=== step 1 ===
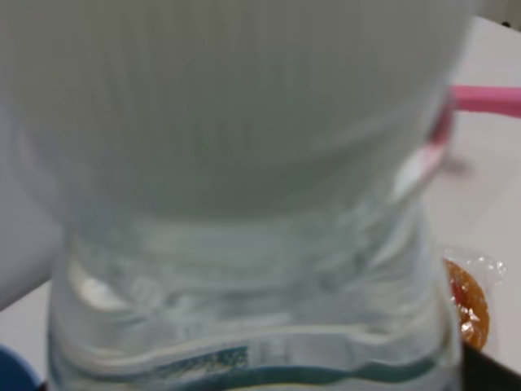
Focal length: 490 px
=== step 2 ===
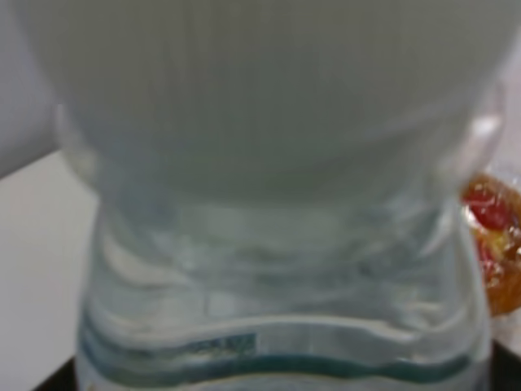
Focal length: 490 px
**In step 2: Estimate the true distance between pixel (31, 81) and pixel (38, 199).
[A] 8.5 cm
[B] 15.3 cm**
[A]

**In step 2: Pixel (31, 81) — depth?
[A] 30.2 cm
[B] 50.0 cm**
[A]

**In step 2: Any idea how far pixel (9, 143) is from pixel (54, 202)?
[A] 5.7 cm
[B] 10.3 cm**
[A]

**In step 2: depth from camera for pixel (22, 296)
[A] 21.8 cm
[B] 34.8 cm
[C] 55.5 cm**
[A]

